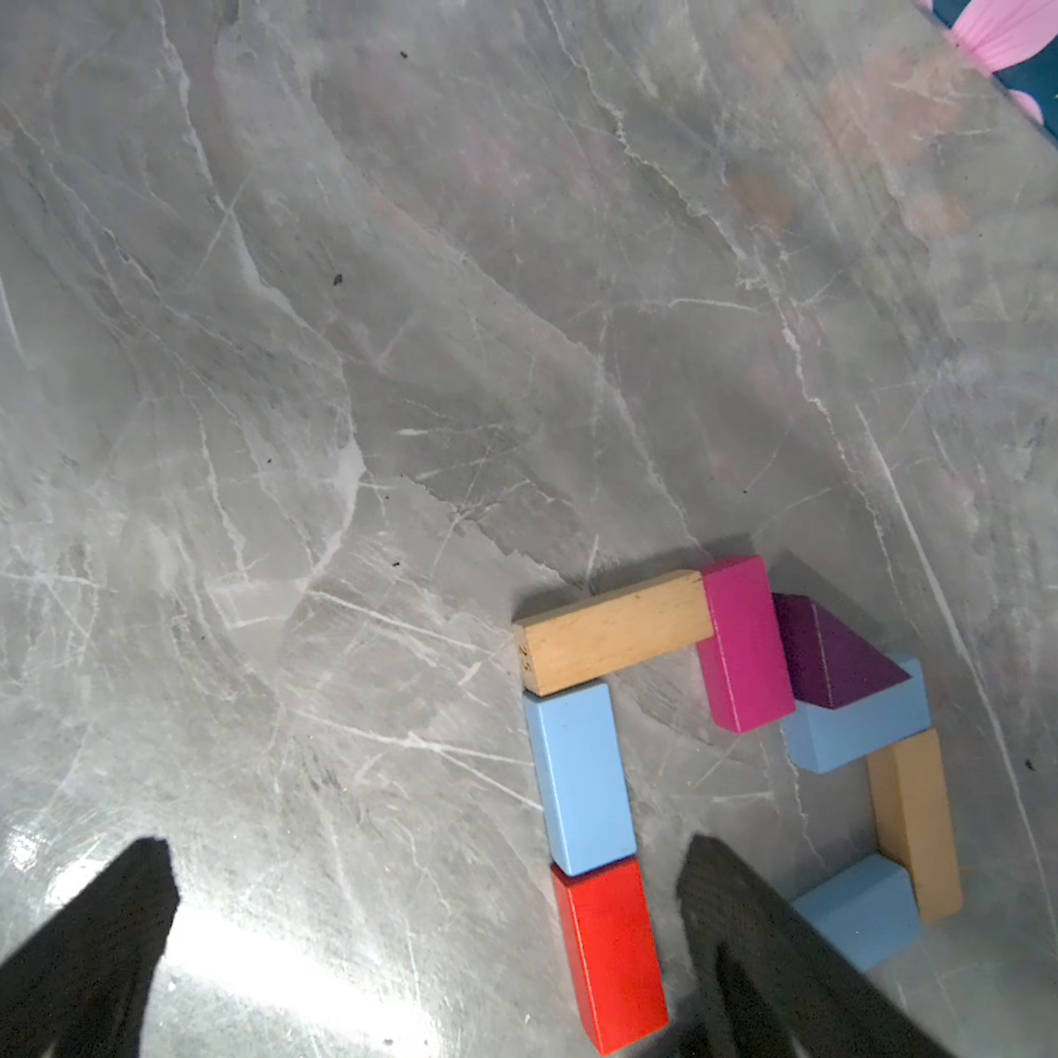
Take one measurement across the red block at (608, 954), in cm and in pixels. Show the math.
Actual size ≈ 3.3 cm
Edge pixels: (570, 962), (654, 945)
Size in the image = √((654 - 570)² + (962 - 945)²) = 86 px
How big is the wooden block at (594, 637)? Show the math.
Actual size ≈ 7.7 cm
Edge pixels: (521, 662), (706, 600)
Size in the image = √((706 - 521)² + (662 - 600)²) = 195 px
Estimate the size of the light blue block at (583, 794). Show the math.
Actual size ≈ 6.1 cm
Edge pixels: (565, 691), (597, 866)
Size in the image = √((597 - 565)² + (866 - 691)²) = 178 px
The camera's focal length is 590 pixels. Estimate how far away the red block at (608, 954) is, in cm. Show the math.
Depth = focal length × actual size / size in the image = 590 × 3.3 / 86 = 22.6 cm
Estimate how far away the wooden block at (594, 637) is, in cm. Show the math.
Depth = focal length × actual size / size in the image = 590 × 7.7 / 195 = 23.3 cm
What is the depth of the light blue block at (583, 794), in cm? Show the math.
Depth = focal length × actual size / size in the image = 590 × 6.1 / 178 = 20.2 cm
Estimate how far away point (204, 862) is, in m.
0.199
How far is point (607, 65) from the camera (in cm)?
24.2
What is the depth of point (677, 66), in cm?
25.0
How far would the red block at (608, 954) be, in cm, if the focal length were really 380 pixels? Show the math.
Depth = focal length × actual size / size in the image = 380 × 3.3 / 86 = 14.6 cm
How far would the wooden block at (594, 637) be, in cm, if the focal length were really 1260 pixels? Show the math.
Depth = focal length × actual size / size in the image = 1260 × 7.7 / 195 = 49.8 cm
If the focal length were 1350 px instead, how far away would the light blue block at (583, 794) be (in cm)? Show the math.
Depth = focal length × actual size / size in the image = 1350 × 6.1 / 178 = 46.3 cm
